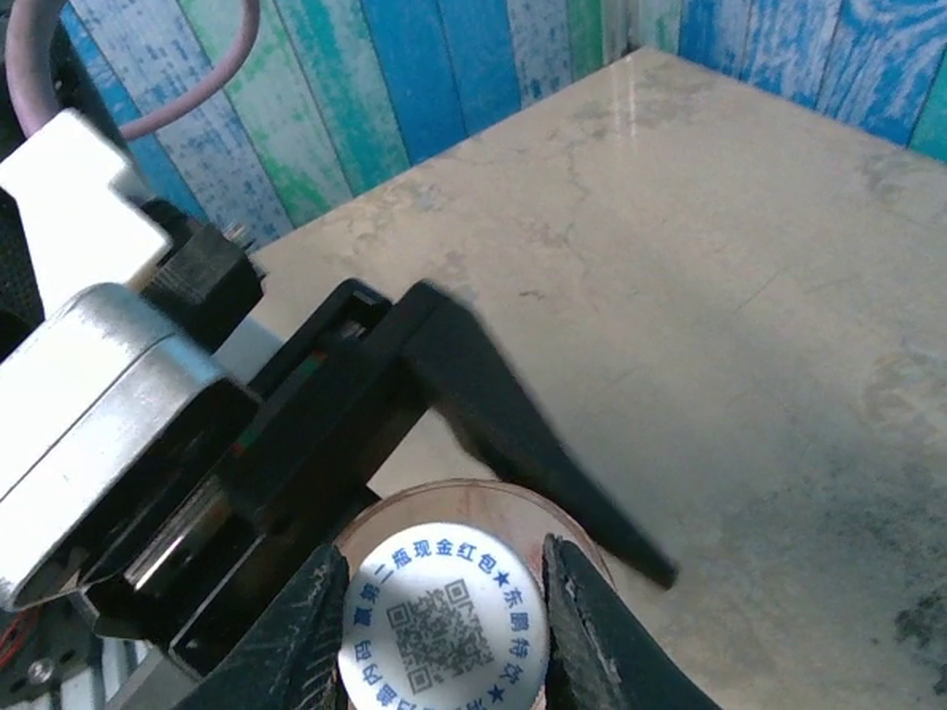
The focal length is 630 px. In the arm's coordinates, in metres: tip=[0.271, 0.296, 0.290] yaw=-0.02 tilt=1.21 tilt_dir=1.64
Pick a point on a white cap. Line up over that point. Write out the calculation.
White cap: pixel (442, 644)
Where the gripper would land: (448, 575)
Offset right in the image ≈ 0.001 m
Offset up in the image ≈ -0.014 m
Image right, in the arm's axes = (cos(yaw), sin(yaw)) = (cos(-0.02), sin(-0.02)) = (1.000, -0.020)
Image up, in the arm's axes = (-sin(yaw), cos(yaw)) = (0.020, 1.000)
Move = offset right × image right + offset up × image up = 0.001 × (1.000, -0.020) + (-0.014) × (0.020, 1.000) = (0.001, -0.014) m
Target = tip + move = (0.271, 0.296) + (0.001, -0.014) = (0.272, 0.282) m
Length of the move = √(0.001² + (-0.014)²) = 0.014 m
Lined up already (within 0.02 m)? 0.014 < 0.02, so yes
